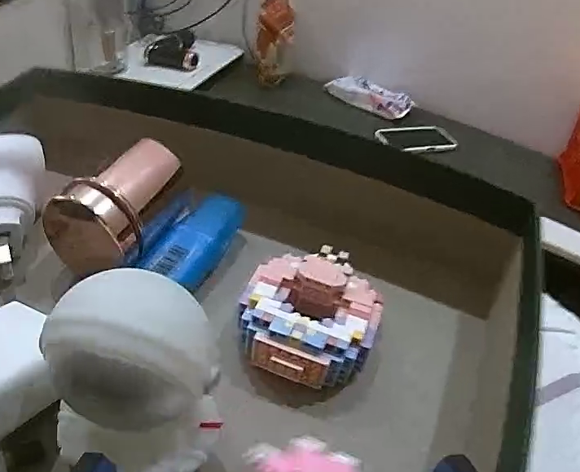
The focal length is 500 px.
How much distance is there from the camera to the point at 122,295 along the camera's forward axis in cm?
11.8

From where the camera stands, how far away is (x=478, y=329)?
21.2cm

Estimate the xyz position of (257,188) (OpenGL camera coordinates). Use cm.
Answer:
(-1.6, 2.3, -24.7)

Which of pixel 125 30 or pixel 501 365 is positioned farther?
pixel 125 30

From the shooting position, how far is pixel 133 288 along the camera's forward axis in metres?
0.12

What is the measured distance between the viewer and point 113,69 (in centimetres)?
103.9

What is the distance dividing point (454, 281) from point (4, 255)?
0.20m

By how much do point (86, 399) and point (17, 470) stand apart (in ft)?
0.19

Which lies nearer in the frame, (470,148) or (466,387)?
(466,387)

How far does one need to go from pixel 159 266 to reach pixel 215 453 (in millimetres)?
79

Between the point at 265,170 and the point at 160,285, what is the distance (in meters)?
0.13

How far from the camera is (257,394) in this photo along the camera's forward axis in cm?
17.6

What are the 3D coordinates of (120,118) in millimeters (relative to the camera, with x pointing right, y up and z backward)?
(-89, 66, -256)

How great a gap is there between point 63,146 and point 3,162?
0.07m

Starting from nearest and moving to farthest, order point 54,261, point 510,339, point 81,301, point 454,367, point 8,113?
point 81,301 < point 510,339 < point 454,367 < point 54,261 < point 8,113

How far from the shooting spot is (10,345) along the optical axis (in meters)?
0.14

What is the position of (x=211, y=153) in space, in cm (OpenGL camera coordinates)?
(-3.9, 4.2, -24.8)

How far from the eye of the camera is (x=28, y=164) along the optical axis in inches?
8.29

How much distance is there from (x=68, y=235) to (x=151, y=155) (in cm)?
5.0

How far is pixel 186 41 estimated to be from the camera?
1.15 metres

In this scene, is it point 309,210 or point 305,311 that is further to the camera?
point 309,210

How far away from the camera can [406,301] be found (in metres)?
0.22

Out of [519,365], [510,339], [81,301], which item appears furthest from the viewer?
[510,339]
